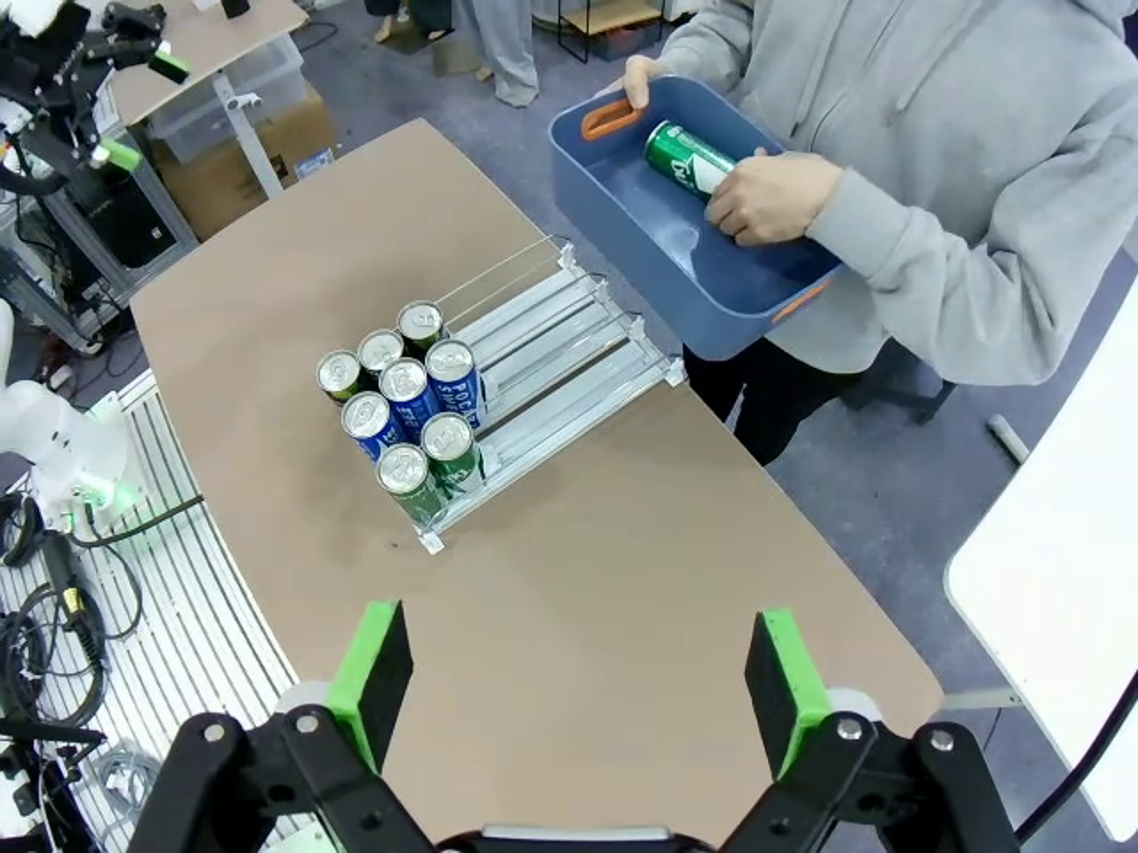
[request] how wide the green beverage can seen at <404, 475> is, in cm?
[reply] 4.6
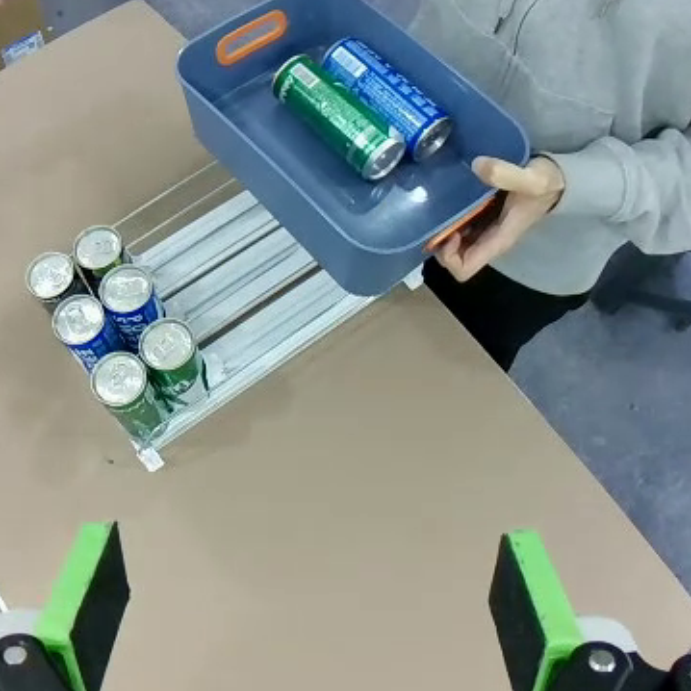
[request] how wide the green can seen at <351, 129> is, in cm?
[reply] 4.6
